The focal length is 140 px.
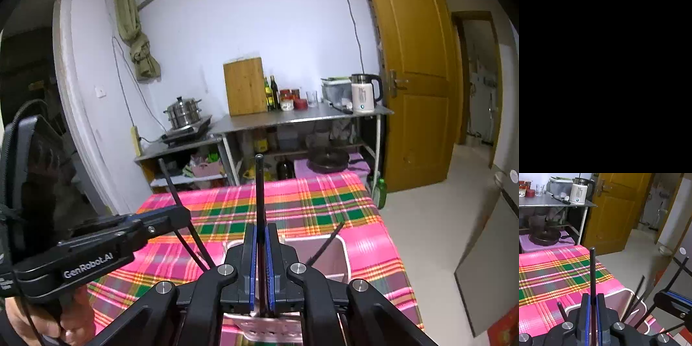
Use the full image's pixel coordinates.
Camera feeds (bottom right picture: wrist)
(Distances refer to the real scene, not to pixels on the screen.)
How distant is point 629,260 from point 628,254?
0.558 ft

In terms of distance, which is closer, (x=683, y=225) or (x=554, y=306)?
(x=554, y=306)

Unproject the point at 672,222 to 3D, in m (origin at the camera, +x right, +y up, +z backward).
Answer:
(1.403, 0.755, -2.668)

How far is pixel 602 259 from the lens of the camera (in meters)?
1.92

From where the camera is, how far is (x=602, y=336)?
72 mm

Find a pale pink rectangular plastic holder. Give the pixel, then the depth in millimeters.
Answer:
[627,295], 291 millimeters

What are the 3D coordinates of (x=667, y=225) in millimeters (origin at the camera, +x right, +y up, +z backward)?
(1329, 709, -2774)

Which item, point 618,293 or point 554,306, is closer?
point 618,293

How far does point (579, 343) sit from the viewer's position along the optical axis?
69 mm

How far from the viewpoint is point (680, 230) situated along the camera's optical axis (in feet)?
8.45

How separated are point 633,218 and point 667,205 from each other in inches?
87.24

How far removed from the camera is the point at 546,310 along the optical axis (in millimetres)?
334

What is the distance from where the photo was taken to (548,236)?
1.24 meters

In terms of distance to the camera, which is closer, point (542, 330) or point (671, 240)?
point (542, 330)

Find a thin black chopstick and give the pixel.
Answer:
[592,272]

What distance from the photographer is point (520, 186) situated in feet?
3.51

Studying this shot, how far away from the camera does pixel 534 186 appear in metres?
1.22

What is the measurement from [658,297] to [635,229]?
3461 mm

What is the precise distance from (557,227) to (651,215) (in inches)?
116.12
